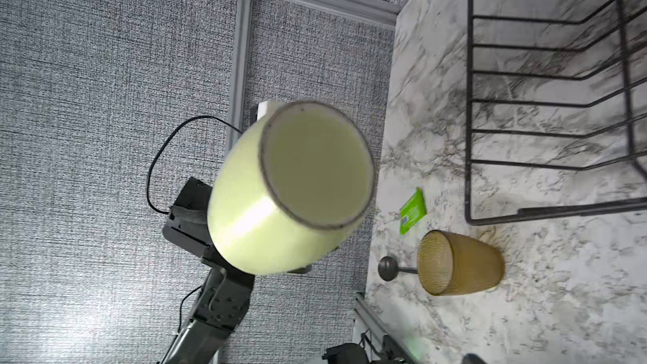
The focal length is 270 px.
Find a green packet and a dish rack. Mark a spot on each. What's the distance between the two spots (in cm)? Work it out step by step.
Green packet: pixel (413, 209), depth ≈ 51.2 cm
Dish rack: pixel (628, 50), depth ≈ 22.6 cm
Gap in the image plane ≈ 14.3 cm
Depth gap = 51.2 - 22.6 = 28.6 cm
Straight-line distance = √(gap in the image plane² + depth gap²) = √(14.3² + 28.6²) = 32.0 cm
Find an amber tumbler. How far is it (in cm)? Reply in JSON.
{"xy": [460, 265], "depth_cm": 29.6}
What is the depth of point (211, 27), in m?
0.680
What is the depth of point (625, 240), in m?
0.217
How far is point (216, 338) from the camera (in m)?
0.345
